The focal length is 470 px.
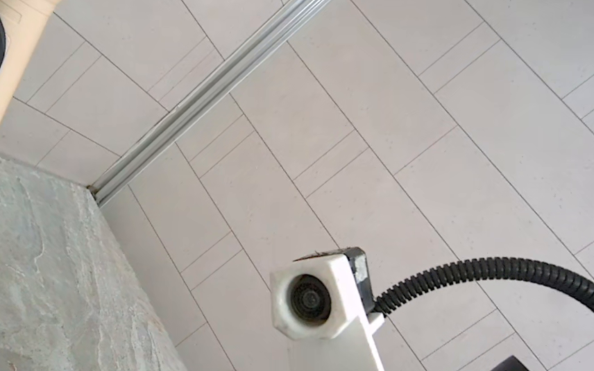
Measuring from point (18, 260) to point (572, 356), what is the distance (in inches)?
28.48

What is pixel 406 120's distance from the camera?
2.567 ft

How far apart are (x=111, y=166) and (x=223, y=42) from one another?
282 millimetres

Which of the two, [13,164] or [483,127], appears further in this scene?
[483,127]

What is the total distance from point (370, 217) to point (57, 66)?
50.0 cm

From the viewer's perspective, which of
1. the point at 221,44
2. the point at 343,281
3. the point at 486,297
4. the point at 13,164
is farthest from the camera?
the point at 221,44

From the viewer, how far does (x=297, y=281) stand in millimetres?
197

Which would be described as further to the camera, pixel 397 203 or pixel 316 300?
pixel 397 203

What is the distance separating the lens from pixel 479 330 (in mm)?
699

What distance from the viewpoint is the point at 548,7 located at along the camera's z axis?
0.78 m

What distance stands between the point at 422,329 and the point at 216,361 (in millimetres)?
328

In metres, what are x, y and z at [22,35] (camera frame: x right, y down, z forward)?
(-0.184, -0.093, 0.295)

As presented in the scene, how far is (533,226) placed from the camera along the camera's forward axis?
72.0cm

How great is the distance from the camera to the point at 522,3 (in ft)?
2.60

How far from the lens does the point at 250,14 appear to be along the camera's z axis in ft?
2.56

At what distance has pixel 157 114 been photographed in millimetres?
792

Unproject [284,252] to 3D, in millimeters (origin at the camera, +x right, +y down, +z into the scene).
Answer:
(-26, 108, 771)

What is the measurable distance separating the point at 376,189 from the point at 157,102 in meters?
0.38

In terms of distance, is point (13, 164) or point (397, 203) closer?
point (13, 164)

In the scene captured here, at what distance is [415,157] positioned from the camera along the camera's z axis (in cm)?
76.9

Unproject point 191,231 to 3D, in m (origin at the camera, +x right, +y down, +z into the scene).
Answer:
(-0.191, 0.079, 0.802)

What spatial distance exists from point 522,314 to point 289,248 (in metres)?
0.35

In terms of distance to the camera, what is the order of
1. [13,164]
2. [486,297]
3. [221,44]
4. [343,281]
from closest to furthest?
1. [343,281]
2. [13,164]
3. [486,297]
4. [221,44]
